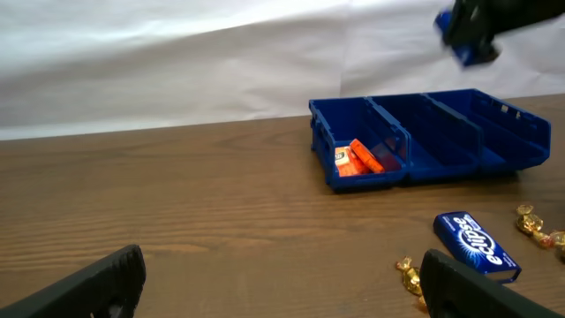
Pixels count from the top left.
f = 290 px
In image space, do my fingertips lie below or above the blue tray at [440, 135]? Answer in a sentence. In the picture, the fingertips are below the blue tray at [440, 135].
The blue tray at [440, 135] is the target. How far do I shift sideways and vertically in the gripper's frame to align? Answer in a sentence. You'd move 9.1 inches right and 3.5 inches down.
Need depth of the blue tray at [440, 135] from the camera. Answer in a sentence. I'd estimate 17.4 inches.
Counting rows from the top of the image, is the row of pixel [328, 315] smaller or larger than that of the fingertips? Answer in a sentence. The row number is larger for pixel [328, 315].
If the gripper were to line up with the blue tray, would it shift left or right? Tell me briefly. Right.
